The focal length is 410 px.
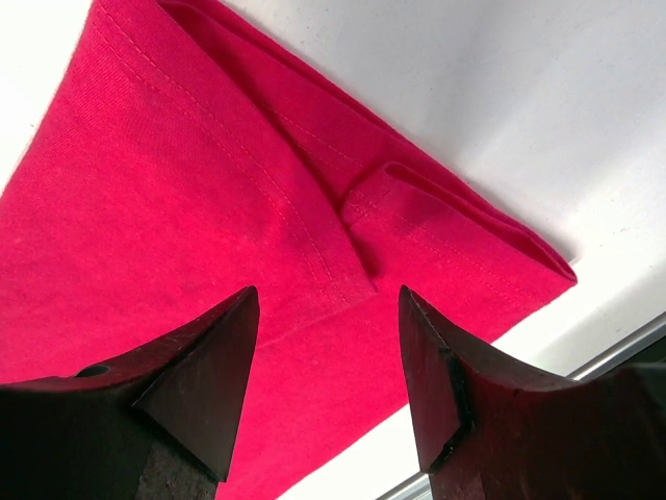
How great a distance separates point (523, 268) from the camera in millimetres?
169

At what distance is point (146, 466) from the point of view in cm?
6.8

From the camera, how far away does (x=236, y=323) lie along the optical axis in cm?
12.0

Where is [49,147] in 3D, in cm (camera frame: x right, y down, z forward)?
(-10.3, -3.5, 14.3)

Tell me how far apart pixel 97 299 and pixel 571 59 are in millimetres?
214

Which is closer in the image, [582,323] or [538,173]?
[538,173]

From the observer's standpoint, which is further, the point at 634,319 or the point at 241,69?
the point at 634,319

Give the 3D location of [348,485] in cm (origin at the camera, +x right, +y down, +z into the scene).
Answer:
(0.5, 18.0, 30.8)

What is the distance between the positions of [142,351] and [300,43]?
0.328 ft

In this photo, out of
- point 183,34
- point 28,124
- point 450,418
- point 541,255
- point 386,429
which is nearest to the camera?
point 450,418

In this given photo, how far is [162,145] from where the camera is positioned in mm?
143

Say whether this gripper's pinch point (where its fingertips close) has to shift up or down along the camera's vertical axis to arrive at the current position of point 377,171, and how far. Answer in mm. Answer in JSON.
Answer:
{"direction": "up", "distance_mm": 46}

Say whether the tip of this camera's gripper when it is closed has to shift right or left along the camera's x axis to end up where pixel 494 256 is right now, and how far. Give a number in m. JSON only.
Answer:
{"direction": "right", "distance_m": 0.068}

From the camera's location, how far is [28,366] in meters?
0.22

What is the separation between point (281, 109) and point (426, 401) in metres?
0.10

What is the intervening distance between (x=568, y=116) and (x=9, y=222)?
0.22 meters

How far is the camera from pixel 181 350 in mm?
88

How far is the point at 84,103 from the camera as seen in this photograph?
0.13m

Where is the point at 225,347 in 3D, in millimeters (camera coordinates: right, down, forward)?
(-31, 26, 108)

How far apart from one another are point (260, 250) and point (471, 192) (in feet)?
0.29

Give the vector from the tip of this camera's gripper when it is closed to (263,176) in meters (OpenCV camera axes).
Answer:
(-0.023, -0.045, 0.002)

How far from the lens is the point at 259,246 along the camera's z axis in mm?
170

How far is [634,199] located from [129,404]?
185 millimetres

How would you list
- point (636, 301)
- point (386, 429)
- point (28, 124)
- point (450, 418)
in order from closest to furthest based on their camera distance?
point (450, 418), point (28, 124), point (636, 301), point (386, 429)

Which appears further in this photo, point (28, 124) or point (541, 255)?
point (541, 255)

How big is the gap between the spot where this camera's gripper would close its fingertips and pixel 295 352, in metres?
0.07

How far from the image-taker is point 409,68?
0.13 meters
